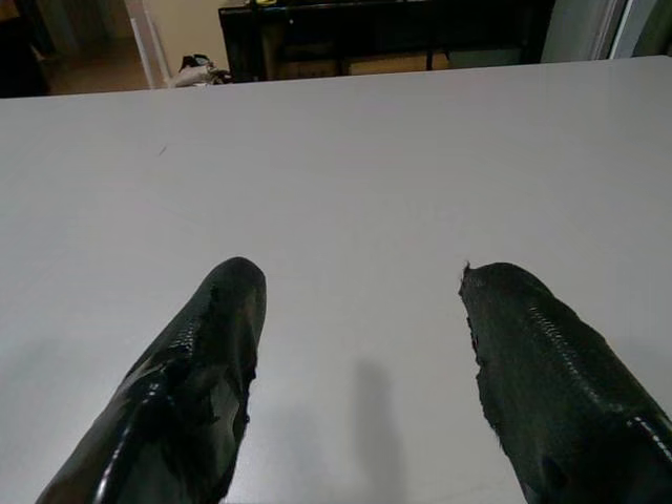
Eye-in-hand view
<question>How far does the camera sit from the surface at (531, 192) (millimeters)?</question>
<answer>It's about 341 mm away.</answer>
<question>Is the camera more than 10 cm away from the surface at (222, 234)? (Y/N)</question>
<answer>Y</answer>
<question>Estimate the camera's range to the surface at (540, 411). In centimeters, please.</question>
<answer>Somewhere near 6.7 cm.</answer>
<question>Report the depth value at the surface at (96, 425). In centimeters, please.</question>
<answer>6.2 cm from the camera.</answer>
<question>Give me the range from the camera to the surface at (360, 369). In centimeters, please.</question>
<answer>About 20.8 cm.</answer>
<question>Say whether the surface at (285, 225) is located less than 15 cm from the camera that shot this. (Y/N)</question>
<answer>N</answer>
